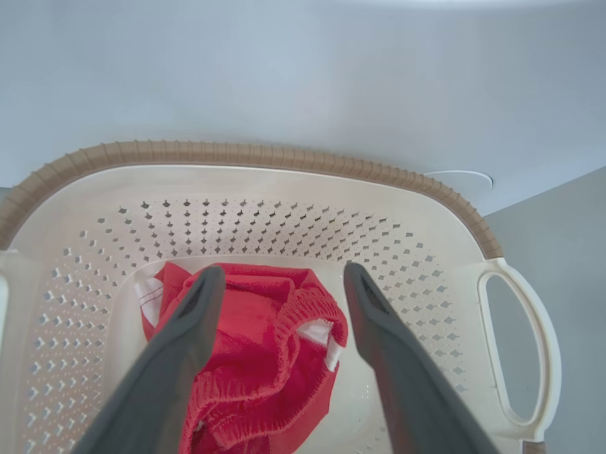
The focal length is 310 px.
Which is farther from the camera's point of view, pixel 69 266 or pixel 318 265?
pixel 318 265

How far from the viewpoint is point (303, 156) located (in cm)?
17.5

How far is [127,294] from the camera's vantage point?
9.20 inches

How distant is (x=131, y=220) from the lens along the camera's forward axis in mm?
189

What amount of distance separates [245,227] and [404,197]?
0.364 feet

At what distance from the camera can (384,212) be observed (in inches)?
8.29

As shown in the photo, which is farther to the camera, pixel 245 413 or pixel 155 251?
pixel 155 251

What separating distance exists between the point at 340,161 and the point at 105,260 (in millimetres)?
165

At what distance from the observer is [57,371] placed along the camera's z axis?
0.169 meters

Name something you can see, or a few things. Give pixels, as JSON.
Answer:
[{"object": "clothes", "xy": [263, 353]}]

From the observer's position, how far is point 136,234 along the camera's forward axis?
0.205 m

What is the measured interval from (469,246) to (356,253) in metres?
0.084

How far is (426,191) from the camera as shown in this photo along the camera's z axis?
0.195m

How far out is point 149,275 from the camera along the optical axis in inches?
9.61

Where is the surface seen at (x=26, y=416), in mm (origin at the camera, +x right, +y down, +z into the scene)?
(-142, 97, 143)

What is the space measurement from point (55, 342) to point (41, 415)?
1.53 inches

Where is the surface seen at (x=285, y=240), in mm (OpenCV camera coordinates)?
(-14, 11, 243)
